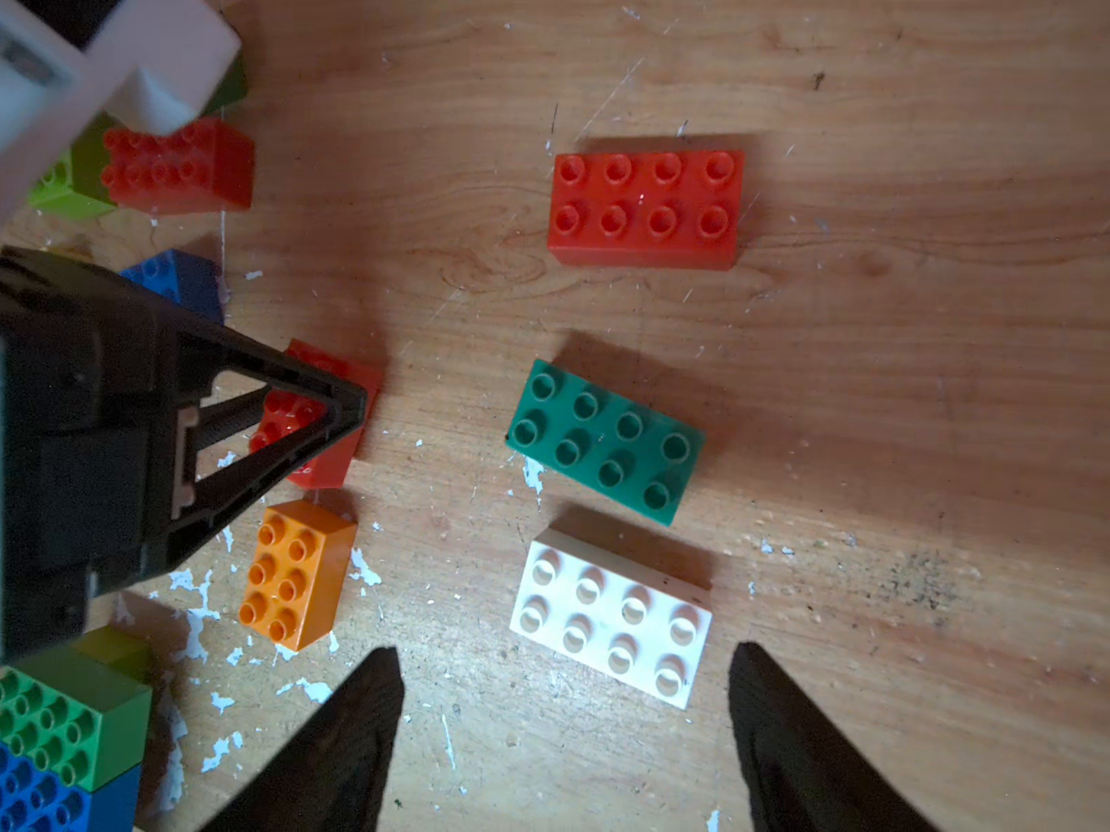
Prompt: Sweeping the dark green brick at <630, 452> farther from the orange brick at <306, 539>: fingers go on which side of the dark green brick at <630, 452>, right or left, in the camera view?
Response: Left

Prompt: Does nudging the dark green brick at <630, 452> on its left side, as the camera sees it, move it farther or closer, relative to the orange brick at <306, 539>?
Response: Farther

